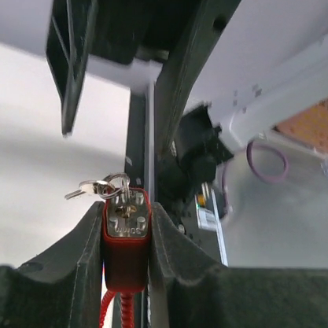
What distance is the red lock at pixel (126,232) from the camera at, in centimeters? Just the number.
11.1
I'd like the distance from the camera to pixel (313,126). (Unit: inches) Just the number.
31.7
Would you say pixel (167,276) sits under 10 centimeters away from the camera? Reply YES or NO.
YES
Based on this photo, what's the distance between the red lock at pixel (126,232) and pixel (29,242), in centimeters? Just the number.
29.9
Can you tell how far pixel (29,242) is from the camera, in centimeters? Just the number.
35.9
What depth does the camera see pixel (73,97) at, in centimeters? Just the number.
15.4
